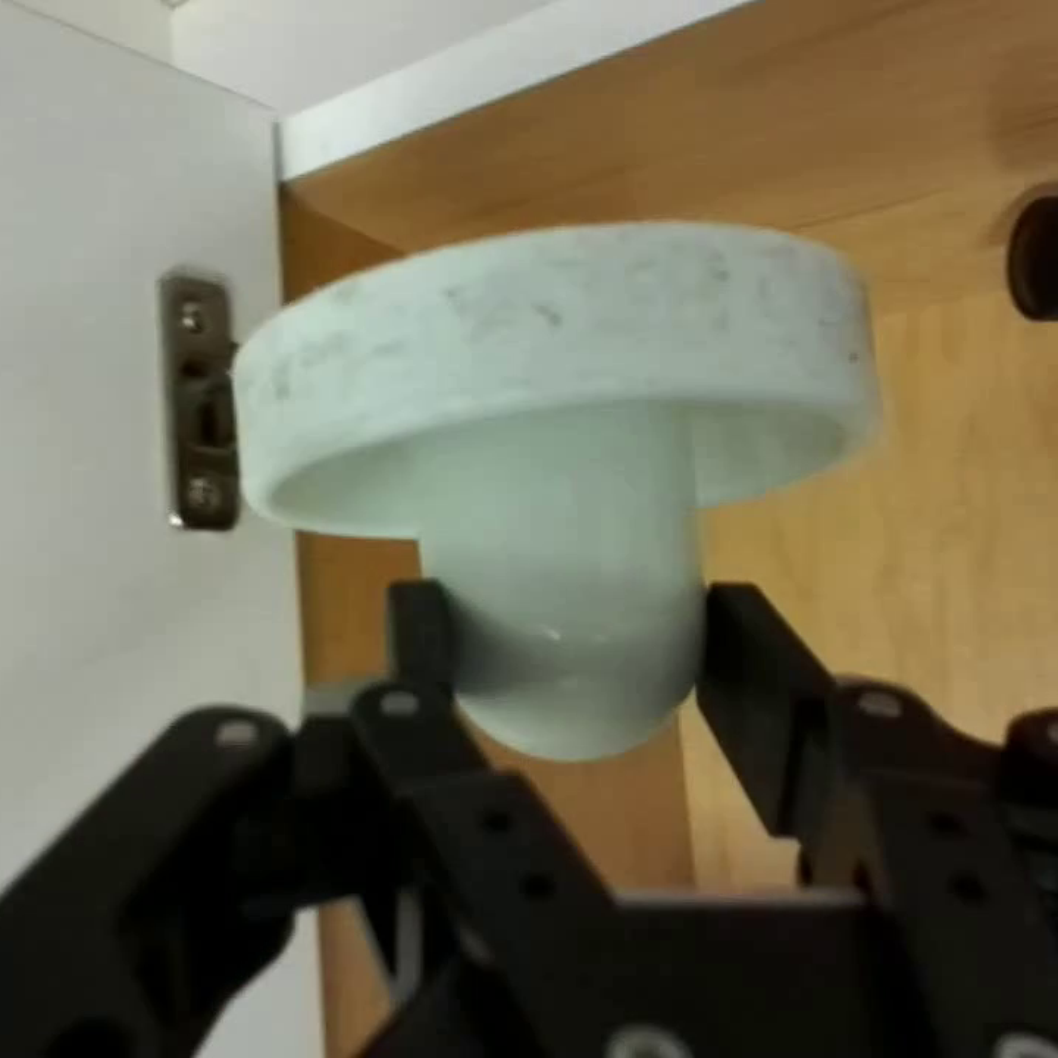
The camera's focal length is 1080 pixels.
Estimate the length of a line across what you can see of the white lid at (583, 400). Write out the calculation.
Real size ≈ 6.5 cm
Opposite edges: (422, 568), (751, 228)
Apparent size = √((751 - 422)² + (568 - 228)²) = 473 px
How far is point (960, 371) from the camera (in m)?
0.451
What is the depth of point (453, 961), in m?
0.088
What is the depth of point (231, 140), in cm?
29.1
